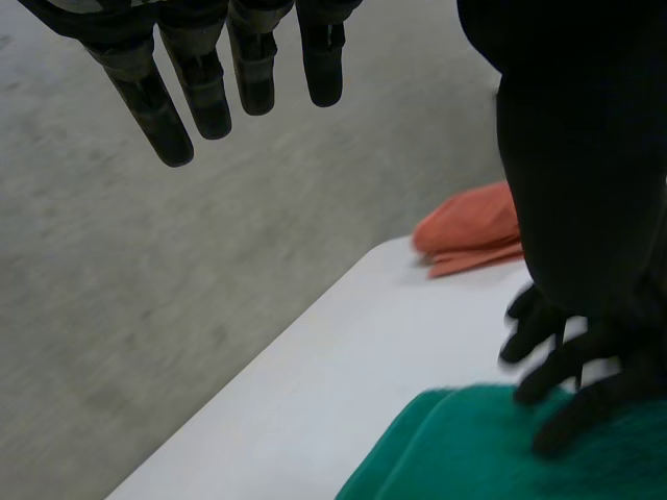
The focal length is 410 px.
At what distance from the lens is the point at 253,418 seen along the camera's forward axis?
524 mm

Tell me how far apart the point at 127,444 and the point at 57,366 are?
0.14m

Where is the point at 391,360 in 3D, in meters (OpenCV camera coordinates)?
(0.067, 0.127, 0.484)

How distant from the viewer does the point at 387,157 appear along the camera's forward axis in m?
1.05

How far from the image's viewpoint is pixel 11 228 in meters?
0.51

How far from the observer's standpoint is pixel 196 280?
66.2 cm

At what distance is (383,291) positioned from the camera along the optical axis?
27.04 inches

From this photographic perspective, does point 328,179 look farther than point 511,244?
Yes

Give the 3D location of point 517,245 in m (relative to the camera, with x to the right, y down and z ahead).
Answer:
(0.246, -0.011, 0.549)

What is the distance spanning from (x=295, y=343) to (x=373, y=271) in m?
0.22

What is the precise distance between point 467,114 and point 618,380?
1.33m

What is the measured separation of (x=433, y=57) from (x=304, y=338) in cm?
105.1

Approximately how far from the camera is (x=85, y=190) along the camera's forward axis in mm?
572

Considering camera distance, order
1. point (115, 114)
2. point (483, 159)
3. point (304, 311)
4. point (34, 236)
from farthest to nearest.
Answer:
1. point (483, 159)
2. point (304, 311)
3. point (115, 114)
4. point (34, 236)

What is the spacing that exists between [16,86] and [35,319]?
12.09 inches

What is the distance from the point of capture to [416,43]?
1244 mm

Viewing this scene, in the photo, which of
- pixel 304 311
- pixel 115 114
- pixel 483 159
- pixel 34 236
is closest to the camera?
pixel 34 236

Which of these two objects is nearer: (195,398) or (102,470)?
(102,470)

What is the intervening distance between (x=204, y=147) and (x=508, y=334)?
563 mm

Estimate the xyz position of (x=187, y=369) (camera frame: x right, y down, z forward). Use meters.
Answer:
(-0.228, 0.179, 0.631)

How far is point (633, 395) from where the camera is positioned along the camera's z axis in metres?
0.21

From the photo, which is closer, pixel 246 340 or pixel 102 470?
pixel 102 470

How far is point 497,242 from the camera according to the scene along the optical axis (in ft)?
1.85
